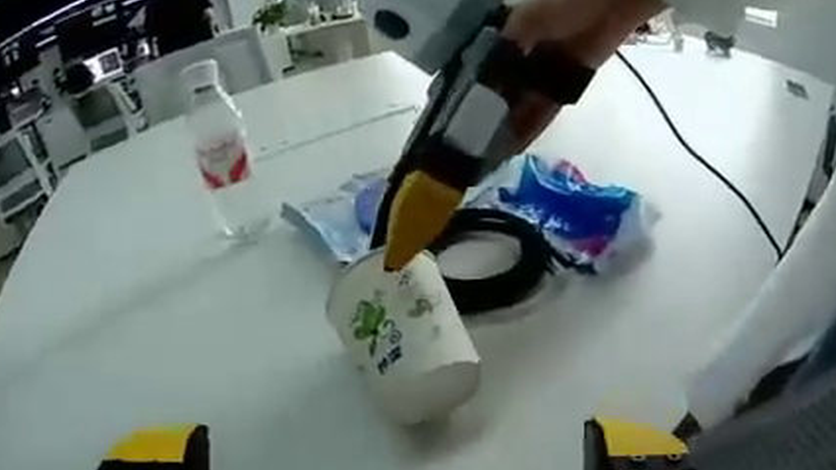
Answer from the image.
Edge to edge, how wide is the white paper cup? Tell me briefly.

Probably around 58 mm.

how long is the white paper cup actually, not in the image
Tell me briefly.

Best guess, 97 mm.

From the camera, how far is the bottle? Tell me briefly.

Depth: 329 mm.

